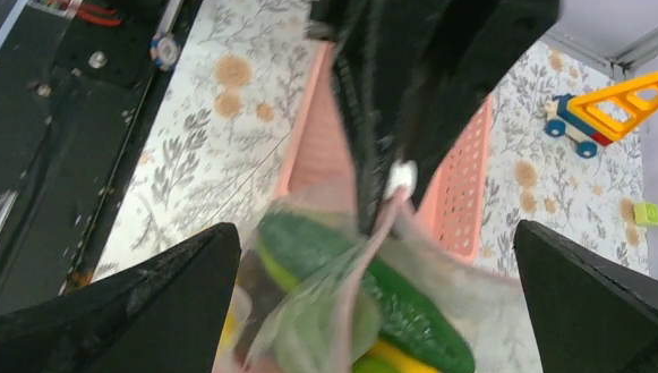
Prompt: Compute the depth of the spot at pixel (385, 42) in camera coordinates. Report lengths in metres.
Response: 0.157 metres.

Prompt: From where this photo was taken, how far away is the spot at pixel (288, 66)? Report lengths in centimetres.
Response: 57.2 centimetres.

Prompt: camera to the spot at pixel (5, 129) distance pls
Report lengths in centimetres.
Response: 44.9 centimetres.

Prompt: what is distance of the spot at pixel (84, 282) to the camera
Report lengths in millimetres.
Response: 440 millimetres.

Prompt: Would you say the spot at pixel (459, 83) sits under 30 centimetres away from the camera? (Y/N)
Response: Y.

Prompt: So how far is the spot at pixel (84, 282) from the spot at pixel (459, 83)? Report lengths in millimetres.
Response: 388 millimetres.

